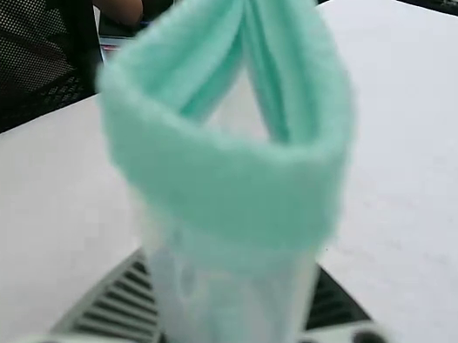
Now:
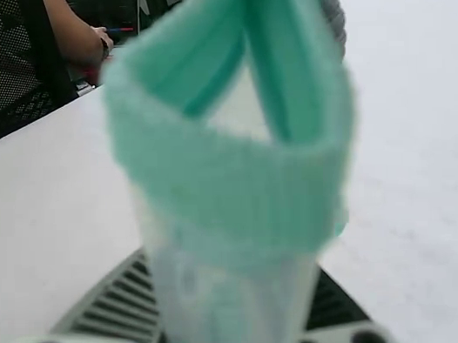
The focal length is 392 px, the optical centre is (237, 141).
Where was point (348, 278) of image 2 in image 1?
[372, 301]
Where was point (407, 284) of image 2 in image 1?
[433, 314]
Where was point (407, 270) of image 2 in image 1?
[433, 300]
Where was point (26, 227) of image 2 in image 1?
[50, 209]
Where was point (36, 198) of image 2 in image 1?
[62, 182]
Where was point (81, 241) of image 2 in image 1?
[103, 230]
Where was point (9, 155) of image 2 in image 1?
[39, 136]
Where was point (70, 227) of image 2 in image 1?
[94, 215]
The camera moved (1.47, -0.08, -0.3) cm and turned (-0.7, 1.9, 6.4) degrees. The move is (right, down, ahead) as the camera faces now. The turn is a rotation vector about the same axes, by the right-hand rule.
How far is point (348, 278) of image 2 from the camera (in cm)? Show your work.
In image 1: (372, 301)
Lens distortion: small
Without the rotation = (372, 301) rotated by (0.7, -1.9, -6.4) degrees = (373, 279)
Shift in x = 373 - 348 = 25 px
Pixels from centre = 373 - 237 = 136 px
Depth = (focal length × move right - pixels from centre × move ahead) / shift = (392 × 1.47 - 136 × (-0.3)) / 25 = (576.24 - (-40.8)) / 25 = 617.04 / 25 = 24.7 cm
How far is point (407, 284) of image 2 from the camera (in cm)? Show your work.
In image 1: (433, 314)
Lens distortion: small
Without the rotation = (433, 314) rotated by (0.7, -1.9, -6.4) degrees = (433, 284)
Shift in x = 433 - 407 = 26 px
Pixels from centre = 433 - 237 = 196 px
Depth = (focal length × move right - pixels from centre × move ahead) / shift = (392 × 1.47 - 196 × (-0.3)) / 26 = (576.24 - (-58.8)) / 26 = 635.04 / 26 = 24.4 cm
